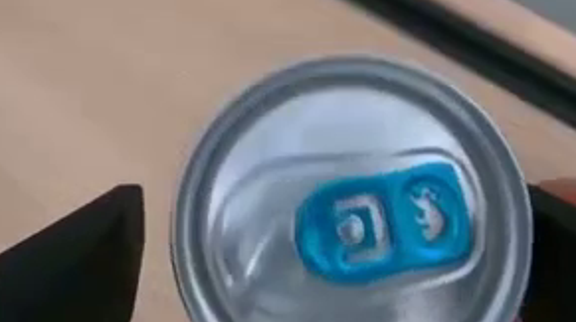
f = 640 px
**Question:** Who's closer to the camera, the spot at (531,257) or the spot at (286,14)?
**Answer:** the spot at (531,257)

**Question:** Out of the spot at (131,174) and the spot at (491,303), which is closer in?
**Answer:** the spot at (491,303)

**Question:** Does the camera see the blue-tab can at (353,230) from a shorter distance than the spot at (86,109)? True or false?
**Answer:** true

**Question:** What is the Euclidean distance between the spot at (531,257) and the blue-tab can at (353,230)?
**Answer:** 1.1 inches

**Question:** Quick check: how far is the spot at (131,174) from the spot at (491,303)?
**Answer:** 6.4 inches

**Question:** Find the distance between the spot at (383,224) and the camera.
**Answer:** 3.6 inches

